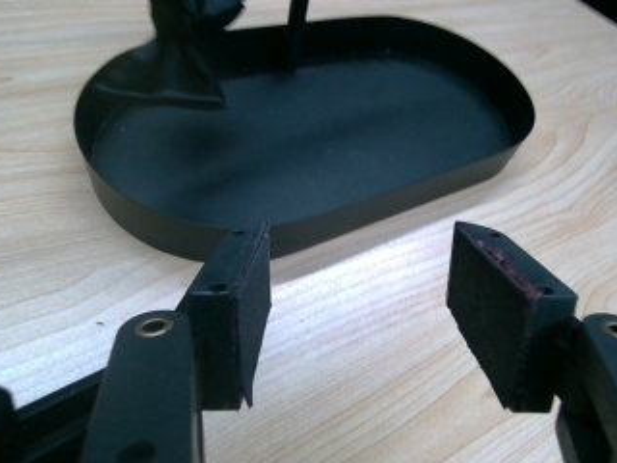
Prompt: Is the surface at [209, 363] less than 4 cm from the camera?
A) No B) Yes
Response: A) No

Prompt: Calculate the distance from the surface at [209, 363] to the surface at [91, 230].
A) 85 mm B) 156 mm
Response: B) 156 mm

